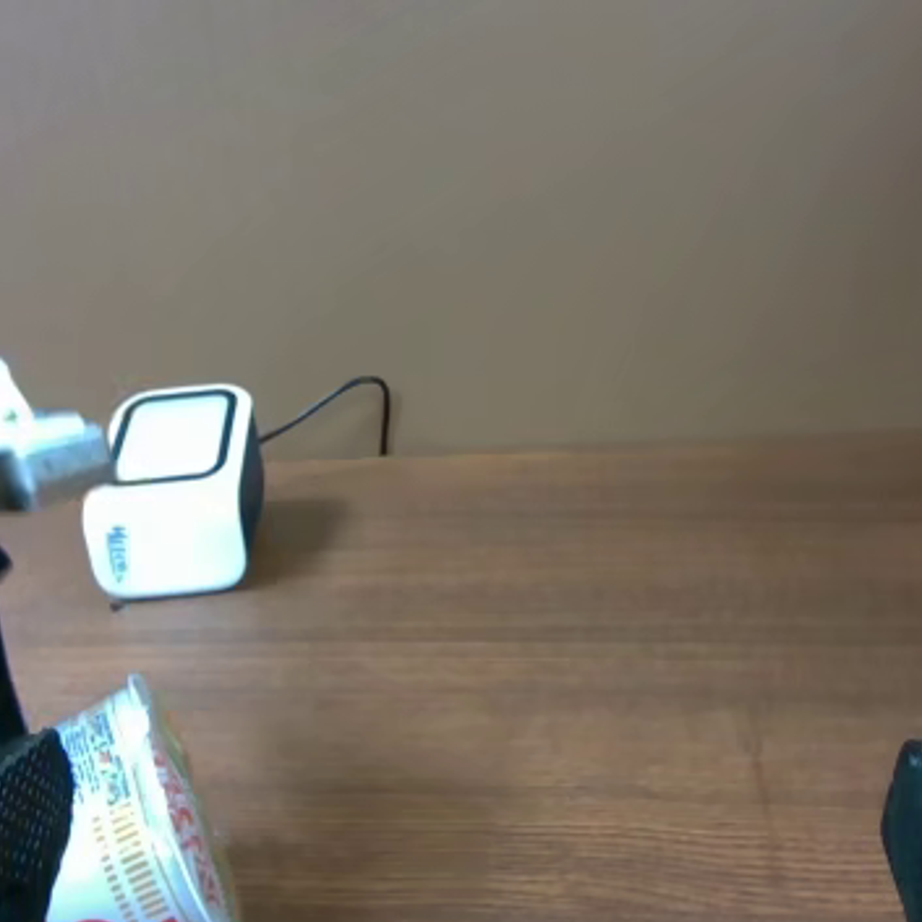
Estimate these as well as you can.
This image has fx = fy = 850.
Measured at the fingertips, my distance to the white barcode scanner seen at [176, 513] is 41.1 centimetres.
